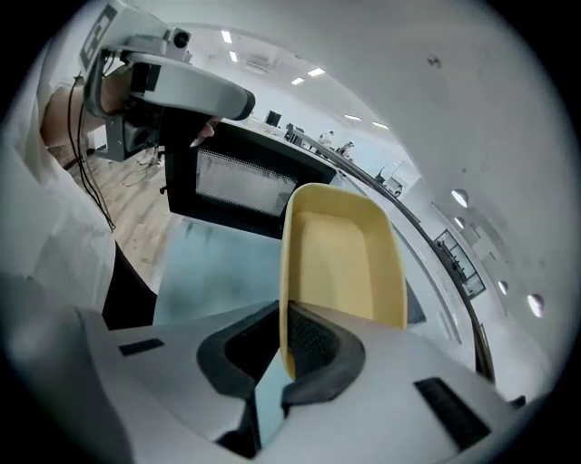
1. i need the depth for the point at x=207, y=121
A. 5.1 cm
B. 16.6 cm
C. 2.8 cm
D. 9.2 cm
D
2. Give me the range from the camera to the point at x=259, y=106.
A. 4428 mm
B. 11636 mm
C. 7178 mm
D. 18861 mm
A
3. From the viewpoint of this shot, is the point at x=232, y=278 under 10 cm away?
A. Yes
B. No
B
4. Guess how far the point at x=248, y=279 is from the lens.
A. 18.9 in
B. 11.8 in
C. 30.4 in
B
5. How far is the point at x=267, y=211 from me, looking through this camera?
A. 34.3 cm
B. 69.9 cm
A
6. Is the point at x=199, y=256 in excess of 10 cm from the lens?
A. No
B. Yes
B
